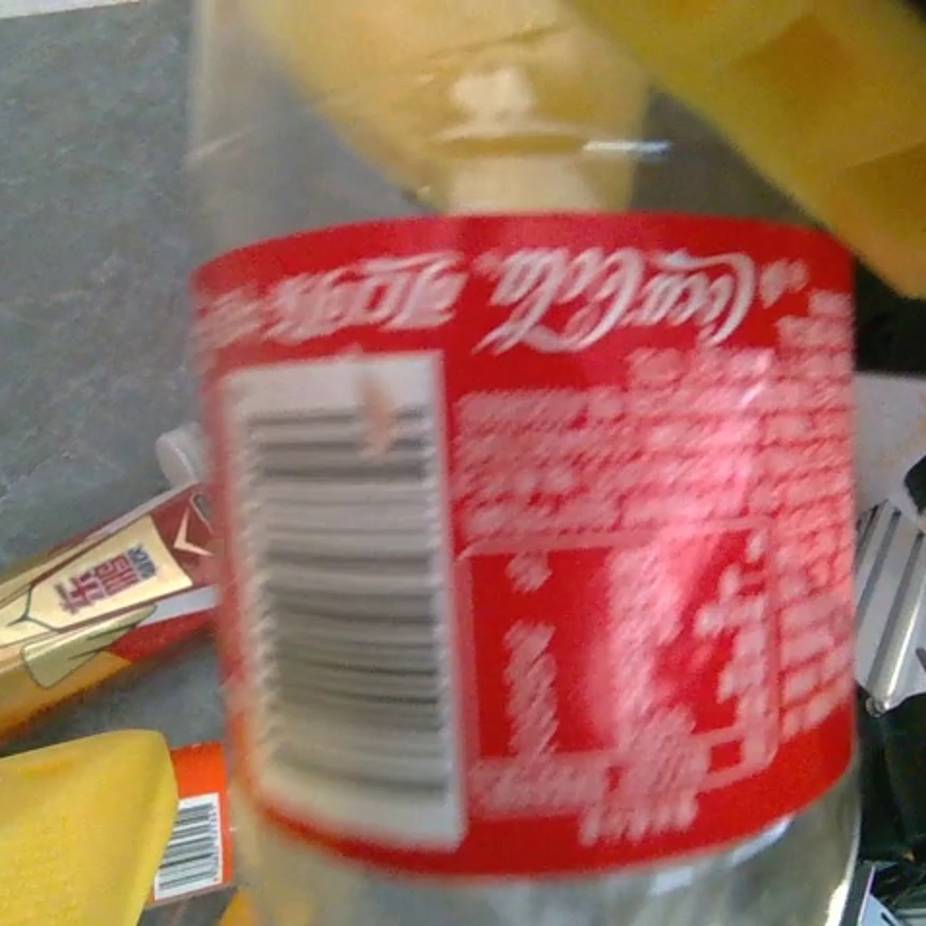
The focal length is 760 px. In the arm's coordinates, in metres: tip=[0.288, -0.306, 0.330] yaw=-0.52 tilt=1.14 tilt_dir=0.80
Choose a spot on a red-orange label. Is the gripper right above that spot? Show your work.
Red-orange label: at (534, 455)
Going straight down, the gripper lands at: (541, 747)
Offset right in the picture ≈ -0.027 m
Offset up in the picture ≈ 0.002 m
Picture right, in the arm's axes = (cos(yaw), sin(yaw)) = (cos(-0.52), sin(-0.52)) = (0.868, -0.497)
Picture up, in the arm's axes = (-sin(yaw), cos(yaw)) = (0.497, 0.868)
Move = offset right × picture right + offset up × picture up = -0.027 × (0.868, -0.497) + 0.002 × (0.497, 0.868) = (-0.022, 0.015) m
Target = tip + move = (0.288, -0.306) + (-0.022, 0.015) = (0.266, -0.291) m
Distance to move = √((-0.022)² + 0.015²) = 0.027 m
Lined up (within 0.02 m)? 0.027 ≥ 0.02, so no
